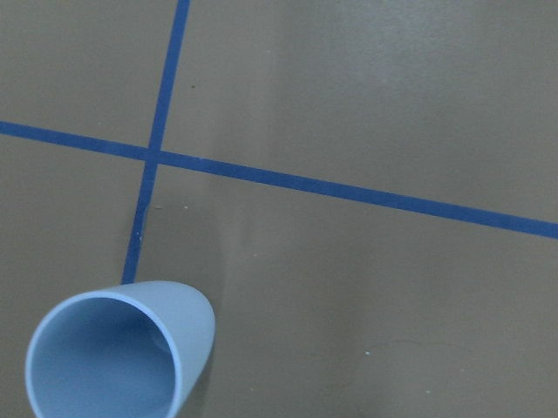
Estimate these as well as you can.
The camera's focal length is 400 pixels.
> Checking: how far is the surface at (370, 192) from the surface at (127, 115) (centimetres)? Number only.
19.0
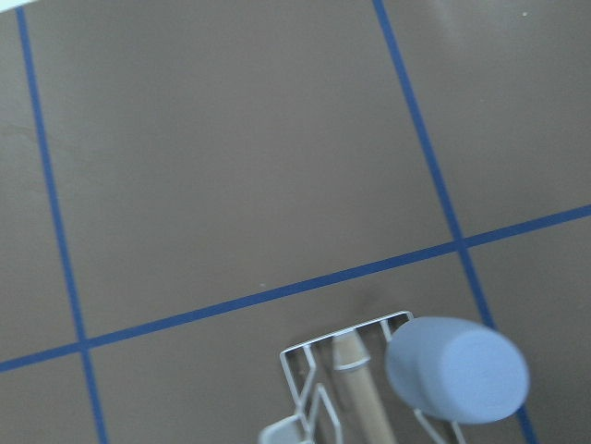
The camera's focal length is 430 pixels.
> Checking: how far is the surface at (331, 359) from the surface at (501, 105) (centimetres)? Number only.
31.0
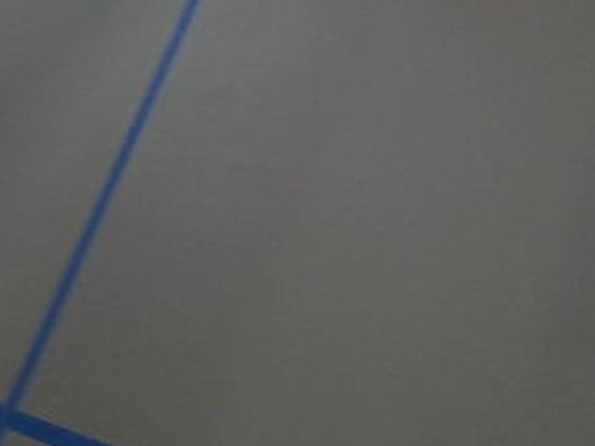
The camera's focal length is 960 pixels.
> Checking: how far is the surface at (245, 444) from the surface at (446, 343) (centimetres)? Number only.
9.7
